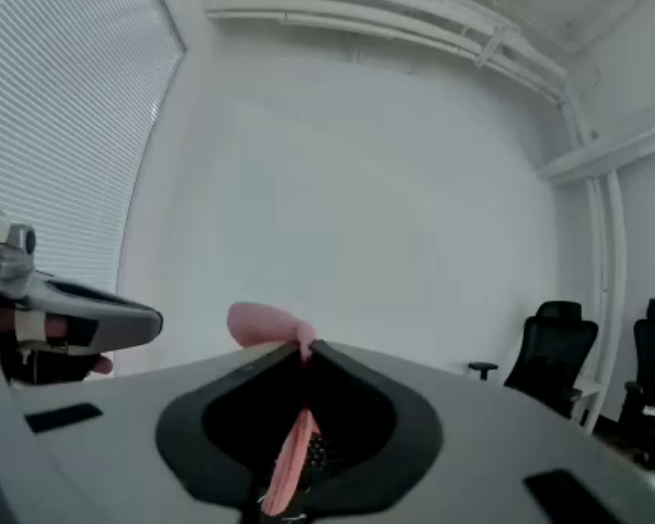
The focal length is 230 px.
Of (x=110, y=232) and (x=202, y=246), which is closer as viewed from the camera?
(x=110, y=232)

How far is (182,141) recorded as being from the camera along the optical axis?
1.155 m

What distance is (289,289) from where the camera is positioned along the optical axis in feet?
4.058

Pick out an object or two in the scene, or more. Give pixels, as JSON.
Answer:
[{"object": "pink cloth", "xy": [290, 466]}]

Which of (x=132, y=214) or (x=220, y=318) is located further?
(x=220, y=318)

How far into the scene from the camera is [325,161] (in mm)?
1269

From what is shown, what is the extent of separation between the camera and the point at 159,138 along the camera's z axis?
3.147ft

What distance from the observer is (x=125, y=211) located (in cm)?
88.3

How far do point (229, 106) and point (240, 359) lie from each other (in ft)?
5.410

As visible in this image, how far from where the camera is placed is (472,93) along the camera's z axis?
1384 millimetres

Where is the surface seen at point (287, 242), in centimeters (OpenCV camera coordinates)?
(-21.7, -10.7, 124.1)

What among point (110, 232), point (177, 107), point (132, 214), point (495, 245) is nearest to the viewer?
point (110, 232)

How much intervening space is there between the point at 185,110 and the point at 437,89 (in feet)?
5.907

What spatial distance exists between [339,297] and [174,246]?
38.86 inches

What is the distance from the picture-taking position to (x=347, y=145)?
1284mm

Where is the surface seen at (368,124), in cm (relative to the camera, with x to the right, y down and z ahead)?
(27.5, -86.8, 130.0)

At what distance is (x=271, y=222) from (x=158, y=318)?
1134 mm

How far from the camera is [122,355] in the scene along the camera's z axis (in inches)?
36.37
